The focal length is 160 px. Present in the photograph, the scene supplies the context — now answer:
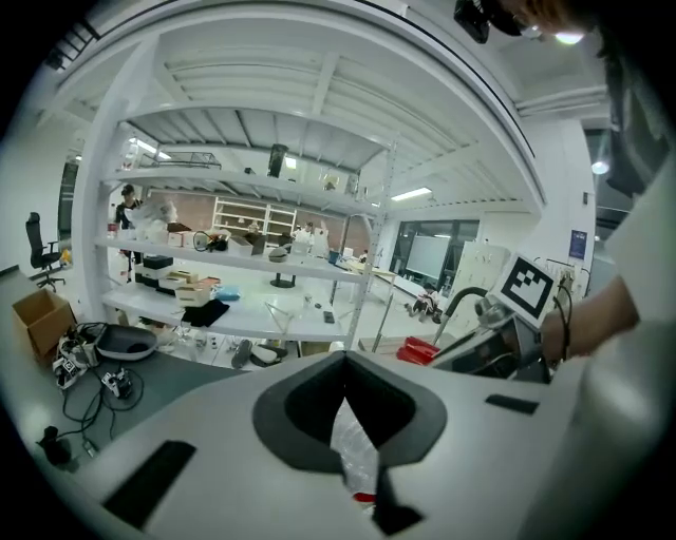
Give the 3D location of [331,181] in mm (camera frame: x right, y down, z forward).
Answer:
(-61, -487, 787)

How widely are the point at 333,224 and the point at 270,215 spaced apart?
7.135ft

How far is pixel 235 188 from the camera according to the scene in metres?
0.95

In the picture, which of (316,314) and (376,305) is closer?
(316,314)

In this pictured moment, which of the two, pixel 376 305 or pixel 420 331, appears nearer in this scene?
pixel 420 331

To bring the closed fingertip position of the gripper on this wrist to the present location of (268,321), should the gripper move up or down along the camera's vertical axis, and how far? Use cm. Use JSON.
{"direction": "down", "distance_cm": 27.2}

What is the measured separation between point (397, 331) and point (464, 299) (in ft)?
5.20

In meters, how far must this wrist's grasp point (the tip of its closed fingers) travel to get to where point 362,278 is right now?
0.86

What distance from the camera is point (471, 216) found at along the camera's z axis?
3159mm

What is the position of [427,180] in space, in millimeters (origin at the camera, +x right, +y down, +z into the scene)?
(1782, -1932, 2856)

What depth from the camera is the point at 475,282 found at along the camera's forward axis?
2557 millimetres

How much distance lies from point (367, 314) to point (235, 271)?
313.3 centimetres

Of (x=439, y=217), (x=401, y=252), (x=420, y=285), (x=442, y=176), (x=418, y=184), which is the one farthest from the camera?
(x=401, y=252)

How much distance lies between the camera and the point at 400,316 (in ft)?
10.33

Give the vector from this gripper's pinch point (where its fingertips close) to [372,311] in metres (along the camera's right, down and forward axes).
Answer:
(0.606, 0.758, 3.082)

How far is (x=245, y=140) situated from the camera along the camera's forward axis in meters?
0.91

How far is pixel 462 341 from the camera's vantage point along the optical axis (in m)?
0.18

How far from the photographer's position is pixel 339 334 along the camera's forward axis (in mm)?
1030

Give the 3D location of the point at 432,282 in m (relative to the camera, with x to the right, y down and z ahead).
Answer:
(2.700, 0.294, 4.412)

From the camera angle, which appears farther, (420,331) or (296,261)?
(420,331)

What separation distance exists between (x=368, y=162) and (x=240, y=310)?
1.48 meters

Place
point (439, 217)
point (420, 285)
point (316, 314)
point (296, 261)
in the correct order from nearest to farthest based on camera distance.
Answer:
point (296, 261) → point (316, 314) → point (439, 217) → point (420, 285)

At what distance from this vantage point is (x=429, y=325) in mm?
2965

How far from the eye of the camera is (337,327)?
1117 millimetres

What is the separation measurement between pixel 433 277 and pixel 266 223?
558.8 cm

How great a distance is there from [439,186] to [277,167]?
352.9 centimetres

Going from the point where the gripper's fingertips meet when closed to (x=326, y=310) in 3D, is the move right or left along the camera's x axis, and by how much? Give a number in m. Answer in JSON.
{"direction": "left", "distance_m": 0.141}
